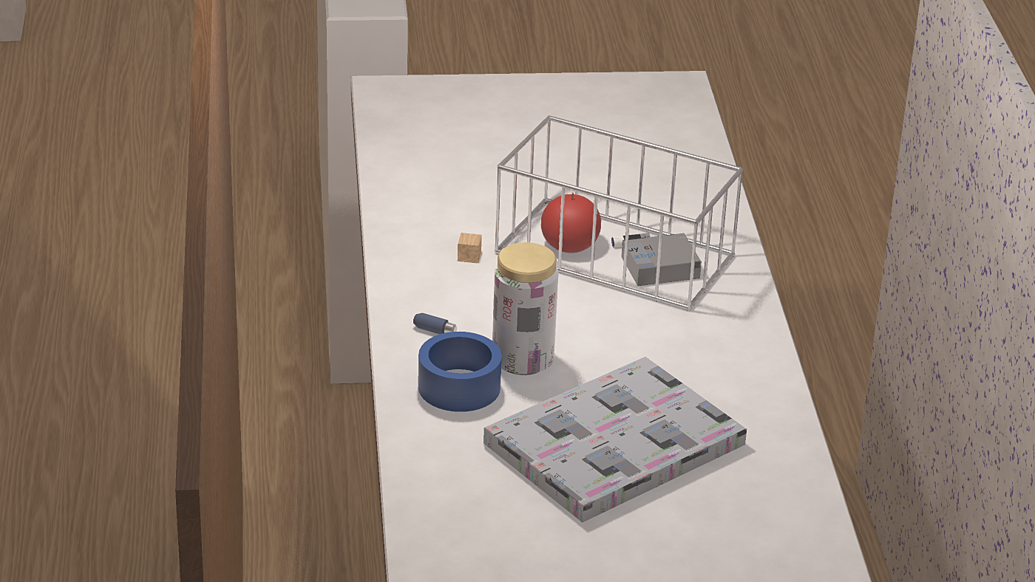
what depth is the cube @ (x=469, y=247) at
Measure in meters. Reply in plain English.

The camera is 3.19 m from the cube @ (x=469, y=247).

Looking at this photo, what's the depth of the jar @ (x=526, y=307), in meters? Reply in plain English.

2.93 m, roughly.

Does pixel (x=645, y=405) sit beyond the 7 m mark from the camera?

No.

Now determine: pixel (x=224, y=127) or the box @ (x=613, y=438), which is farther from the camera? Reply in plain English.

Pixel (x=224, y=127) is the more distant one.

